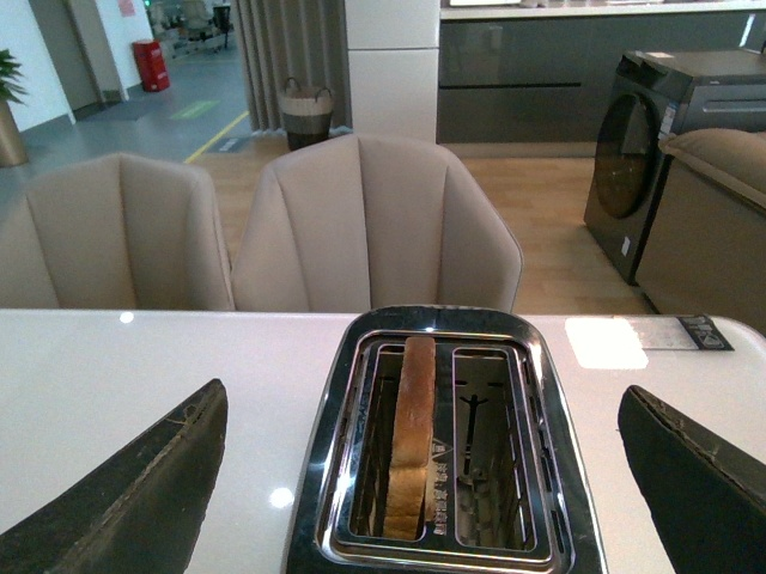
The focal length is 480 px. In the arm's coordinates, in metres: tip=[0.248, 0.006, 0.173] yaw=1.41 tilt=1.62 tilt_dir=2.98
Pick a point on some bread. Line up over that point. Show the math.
Bread: pixel (413, 431)
Going straight down, the gripper lands: below the image
Error right in the image: about 0.003 m
Error up in the image: about 0.106 m
Image right, in the arm's axes = (cos(yaw), sin(yaw)) = (cos(1.41), sin(1.41)) = (0.160, 0.987)
Image up, in the arm's axes = (-sin(yaw), cos(yaw)) = (-0.987, 0.160)
Move = error right * image right + error up * image up = 0.003 * (0.160, 0.987) + 0.106 * (-0.987, 0.160) = (-0.104, 0.020) m
New position = tip + move = (0.248, 0.006) + (-0.104, 0.020) = (0.144, 0.026) m
Distance to move = sqrt((-0.104)^2 + 0.020^2) = 0.106 m
Already lined up (within 0.02 m)? 0.106 >= 0.02, so no
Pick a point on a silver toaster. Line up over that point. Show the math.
Silver toaster: pixel (551, 478)
Going straight down, the gripper lands: below the image
Error right in the image: about 0.078 m
Error up in the image: about 0.103 m
Image right, in the arm's axes = (cos(yaw), sin(yaw)) = (cos(1.41), sin(1.41)) = (0.160, 0.987)
Image up, in the arm's axes = (-sin(yaw), cos(yaw)) = (-0.987, 0.160)
Move = error right * image right + error up * image up = 0.078 * (0.160, 0.987) + 0.103 * (-0.987, 0.160) = (-0.089, 0.093) m
New position = tip + move = (0.248, 0.006) + (-0.089, 0.093) = (0.159, 0.099) m
Distance to move = sqrt((-0.089)^2 + 0.093^2) = 0.129 m
Already lined up (within 0.02 m)? 0.129 >= 0.02, so no
